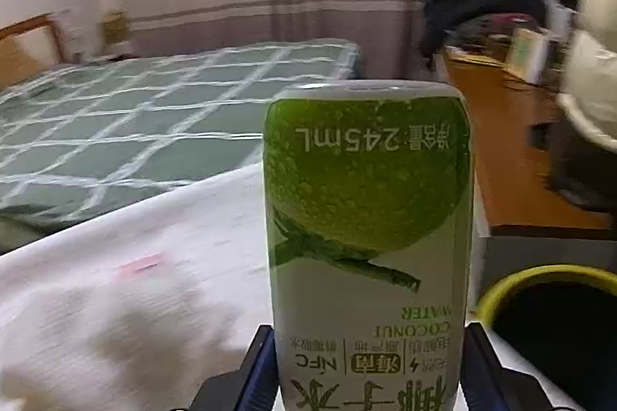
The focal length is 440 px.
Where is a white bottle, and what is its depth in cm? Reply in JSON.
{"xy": [369, 172], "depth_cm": 8.4}
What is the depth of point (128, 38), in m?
2.905
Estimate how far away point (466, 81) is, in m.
1.582
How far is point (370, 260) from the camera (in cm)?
8.8
